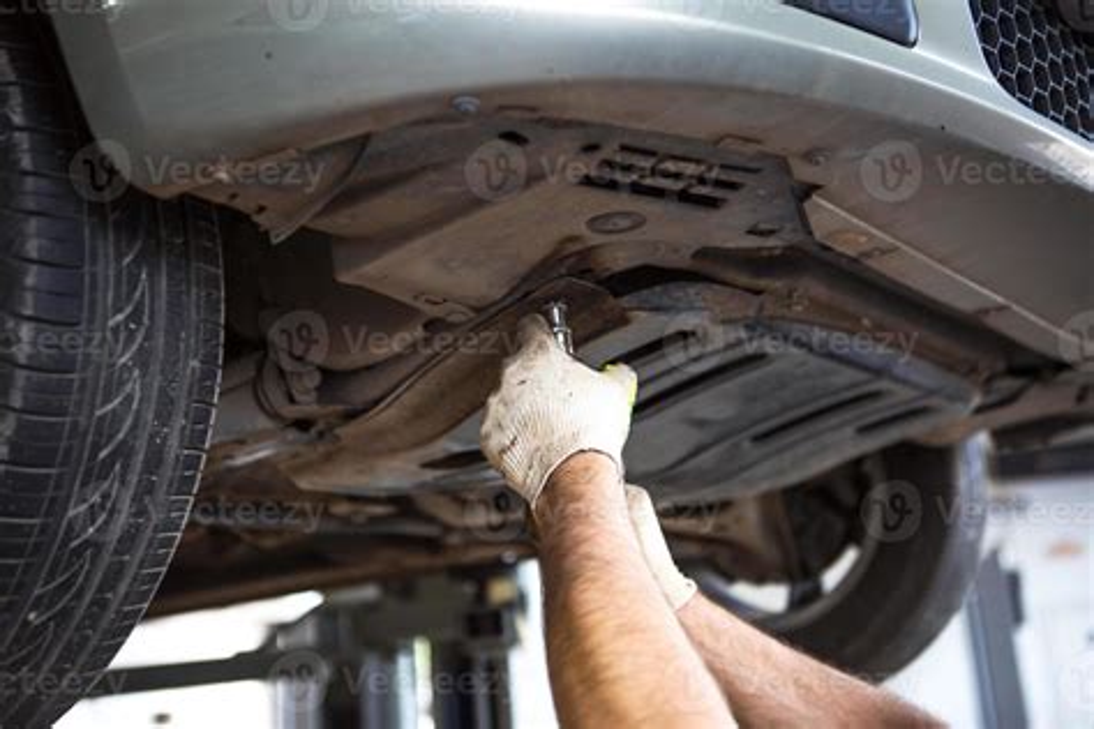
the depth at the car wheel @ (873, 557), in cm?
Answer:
314
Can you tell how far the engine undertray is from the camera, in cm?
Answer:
240
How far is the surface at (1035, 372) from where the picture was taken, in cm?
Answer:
262
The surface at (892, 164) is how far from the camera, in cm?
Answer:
198
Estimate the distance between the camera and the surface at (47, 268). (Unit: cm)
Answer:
184
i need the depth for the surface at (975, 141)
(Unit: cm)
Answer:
197
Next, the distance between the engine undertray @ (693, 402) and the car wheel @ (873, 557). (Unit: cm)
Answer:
82
